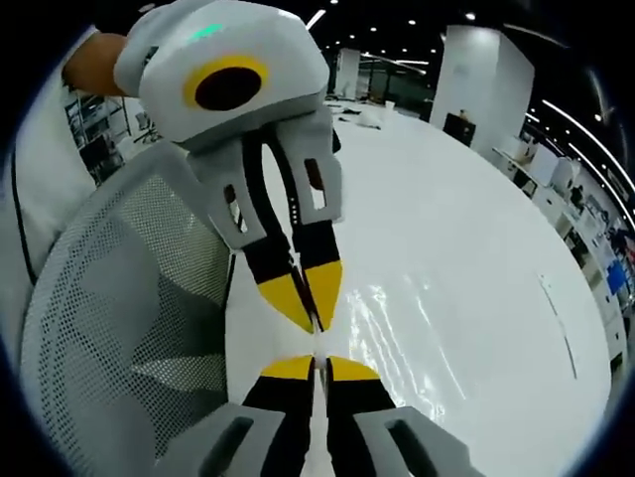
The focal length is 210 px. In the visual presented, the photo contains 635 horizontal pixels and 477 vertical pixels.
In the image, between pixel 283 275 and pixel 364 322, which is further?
pixel 364 322

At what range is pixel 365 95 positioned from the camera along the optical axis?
370.4 centimetres

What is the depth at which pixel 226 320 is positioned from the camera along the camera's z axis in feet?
0.631

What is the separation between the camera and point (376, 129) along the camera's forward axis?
0.729 m

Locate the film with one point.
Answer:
[397, 328]

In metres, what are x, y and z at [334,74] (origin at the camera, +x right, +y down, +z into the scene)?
(0.373, -4.065, 3.461)

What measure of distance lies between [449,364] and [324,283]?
182 millimetres

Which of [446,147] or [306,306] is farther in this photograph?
[446,147]

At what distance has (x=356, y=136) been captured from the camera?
0.618 meters

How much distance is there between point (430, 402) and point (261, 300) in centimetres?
20.8

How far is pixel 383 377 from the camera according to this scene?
166 mm

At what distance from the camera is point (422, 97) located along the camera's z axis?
109.77 inches

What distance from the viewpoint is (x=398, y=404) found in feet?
0.481

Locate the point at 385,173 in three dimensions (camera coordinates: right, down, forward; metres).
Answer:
(0.153, -0.181, 0.438)

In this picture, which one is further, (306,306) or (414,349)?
(414,349)

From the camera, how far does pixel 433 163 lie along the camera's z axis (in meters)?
0.550

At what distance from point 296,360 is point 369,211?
28.2 centimetres

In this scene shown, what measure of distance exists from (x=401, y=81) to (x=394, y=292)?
4695mm
